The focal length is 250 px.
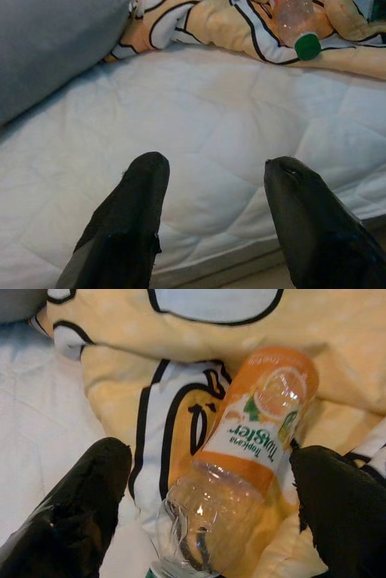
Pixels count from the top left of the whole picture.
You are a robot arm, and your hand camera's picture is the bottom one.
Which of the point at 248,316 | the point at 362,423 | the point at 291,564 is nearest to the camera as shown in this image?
the point at 291,564

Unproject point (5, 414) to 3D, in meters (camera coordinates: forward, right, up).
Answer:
(0.261, -0.200, 0.020)

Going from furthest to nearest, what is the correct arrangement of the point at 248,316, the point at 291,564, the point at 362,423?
the point at 248,316
the point at 362,423
the point at 291,564

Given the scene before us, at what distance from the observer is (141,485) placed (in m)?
0.174

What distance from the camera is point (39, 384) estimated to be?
0.273 meters

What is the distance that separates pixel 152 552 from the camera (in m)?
0.165

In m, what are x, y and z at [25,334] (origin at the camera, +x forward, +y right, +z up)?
(0.302, -0.207, 0.123)

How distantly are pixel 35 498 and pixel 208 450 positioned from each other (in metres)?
0.164

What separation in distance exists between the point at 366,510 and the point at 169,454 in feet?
0.431

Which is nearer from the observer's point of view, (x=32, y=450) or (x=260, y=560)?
(x=260, y=560)

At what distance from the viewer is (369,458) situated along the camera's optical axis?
141 millimetres

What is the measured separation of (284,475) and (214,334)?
0.381 ft

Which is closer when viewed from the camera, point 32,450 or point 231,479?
point 231,479

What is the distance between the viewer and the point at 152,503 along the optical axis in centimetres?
17.0

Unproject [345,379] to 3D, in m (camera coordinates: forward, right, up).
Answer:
(0.173, 0.108, 0.039)

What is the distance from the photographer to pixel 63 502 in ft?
0.204

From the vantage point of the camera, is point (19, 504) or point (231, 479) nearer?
point (231, 479)

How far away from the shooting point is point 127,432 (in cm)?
17.8

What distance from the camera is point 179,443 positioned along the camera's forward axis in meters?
0.182

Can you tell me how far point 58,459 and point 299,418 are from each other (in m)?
0.206

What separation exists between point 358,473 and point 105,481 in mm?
77

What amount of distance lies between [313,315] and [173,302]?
118 mm

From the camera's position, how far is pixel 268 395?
157 millimetres
